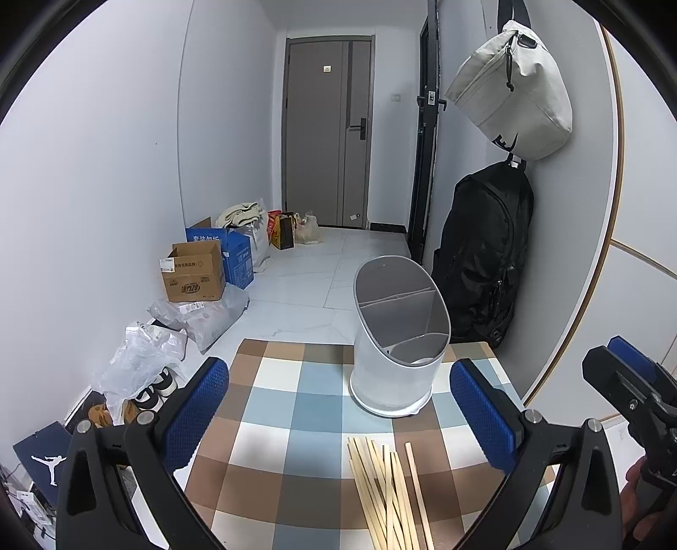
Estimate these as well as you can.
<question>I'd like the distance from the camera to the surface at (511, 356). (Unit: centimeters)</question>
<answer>about 47.5 centimeters</answer>
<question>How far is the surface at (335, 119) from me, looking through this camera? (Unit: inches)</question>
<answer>about 80.6 inches</answer>
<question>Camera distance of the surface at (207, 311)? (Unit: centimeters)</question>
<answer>about 99.5 centimeters</answer>
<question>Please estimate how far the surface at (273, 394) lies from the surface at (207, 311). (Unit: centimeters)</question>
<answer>about 80.8 centimeters</answer>
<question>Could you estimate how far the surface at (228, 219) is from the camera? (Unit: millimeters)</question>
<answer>about 1338 millimeters</answer>
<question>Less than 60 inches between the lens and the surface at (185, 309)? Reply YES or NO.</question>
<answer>YES</answer>
